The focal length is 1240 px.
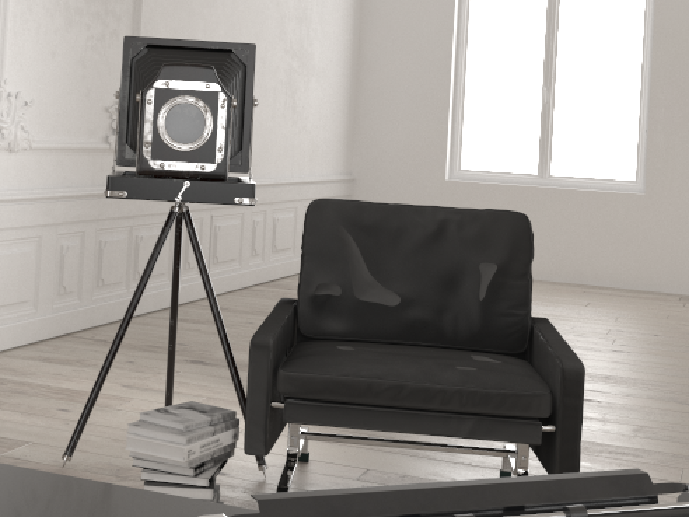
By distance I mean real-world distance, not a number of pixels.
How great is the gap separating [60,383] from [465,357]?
234cm

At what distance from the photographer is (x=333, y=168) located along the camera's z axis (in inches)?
439

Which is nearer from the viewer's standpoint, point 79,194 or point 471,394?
point 471,394

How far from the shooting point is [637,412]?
594 centimetres

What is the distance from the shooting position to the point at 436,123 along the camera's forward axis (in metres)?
11.4

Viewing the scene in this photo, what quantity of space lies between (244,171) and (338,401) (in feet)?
4.22

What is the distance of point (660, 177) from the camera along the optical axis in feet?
35.6

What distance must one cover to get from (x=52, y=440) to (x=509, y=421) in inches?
72.9

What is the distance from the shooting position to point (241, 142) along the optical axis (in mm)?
4682

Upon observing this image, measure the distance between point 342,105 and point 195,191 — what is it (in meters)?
7.14

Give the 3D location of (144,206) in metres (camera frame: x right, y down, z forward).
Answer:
(-1.23, -0.32, 7.58)

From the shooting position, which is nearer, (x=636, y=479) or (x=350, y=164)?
(x=636, y=479)

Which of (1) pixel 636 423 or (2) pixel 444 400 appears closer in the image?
(2) pixel 444 400

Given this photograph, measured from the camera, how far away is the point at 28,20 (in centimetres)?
615

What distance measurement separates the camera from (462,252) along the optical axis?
173 inches

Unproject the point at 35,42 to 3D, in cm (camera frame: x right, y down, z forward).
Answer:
(-160, -111, 624)

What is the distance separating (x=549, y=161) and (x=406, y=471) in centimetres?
704

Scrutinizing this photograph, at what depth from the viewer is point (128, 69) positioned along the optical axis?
4.58m

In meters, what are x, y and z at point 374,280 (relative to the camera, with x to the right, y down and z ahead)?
(0.10, 0.07, 4.37)

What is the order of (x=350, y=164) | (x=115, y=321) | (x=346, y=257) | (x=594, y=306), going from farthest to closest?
(x=350, y=164), (x=594, y=306), (x=115, y=321), (x=346, y=257)

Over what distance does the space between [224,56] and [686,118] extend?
7.00 m

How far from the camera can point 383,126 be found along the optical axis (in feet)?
37.9

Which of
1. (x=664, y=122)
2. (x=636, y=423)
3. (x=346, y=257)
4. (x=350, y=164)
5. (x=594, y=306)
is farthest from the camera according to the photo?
(x=350, y=164)
